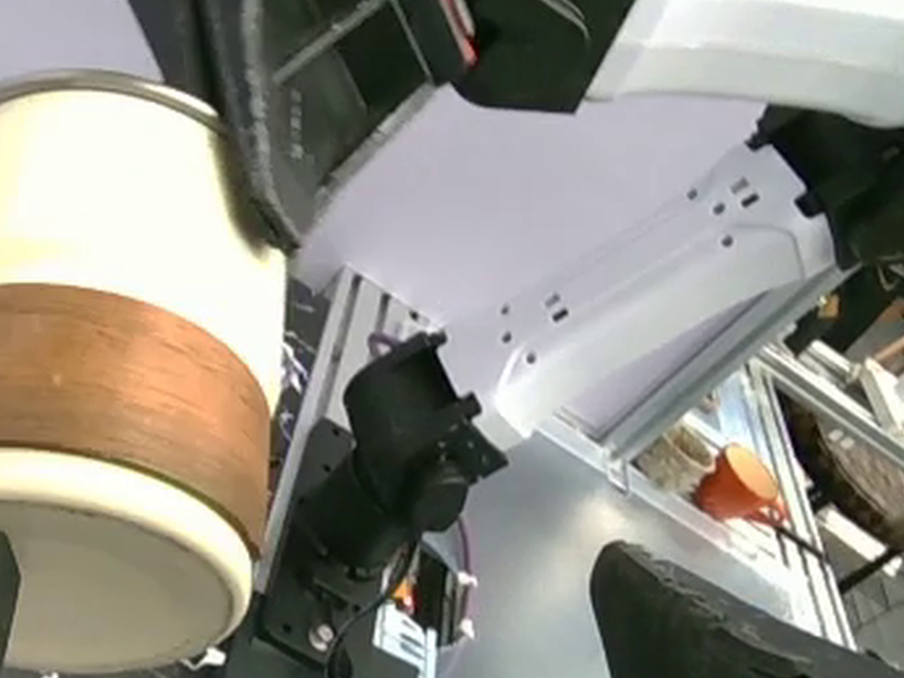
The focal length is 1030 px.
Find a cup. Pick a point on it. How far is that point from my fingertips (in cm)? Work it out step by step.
Where the fingertips would meet: pixel (302, 569), depth ≈ 14.9 cm
Cup: pixel (64, 414), depth ≈ 14.4 cm
Ahead = object depth - fingertip depth = 14.4 - 14.9 = -0.5 cm
Right of the fingertips ≈ -3.3 cm
Down from the fingertips ≈ -2.2 cm
Distance = √(ahead² + right² + down²) = √((-0.5)² + (-3.3)² + (-2.2)²) = 4.0 cm
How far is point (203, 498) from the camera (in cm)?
15.2
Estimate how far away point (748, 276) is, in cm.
49.8
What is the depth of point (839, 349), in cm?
144.2
